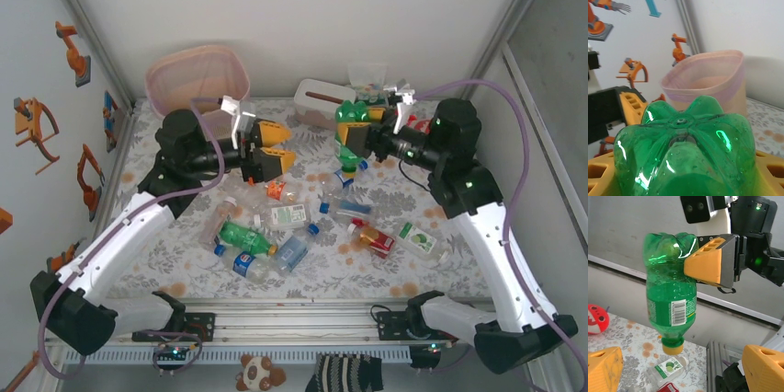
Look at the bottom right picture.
What's the fingertip-to-target distance if the target is the bottle at (670,298)?
[A] 2 in
[B] 5 in
[C] 1 in
[D] 3 in
Answer:
D
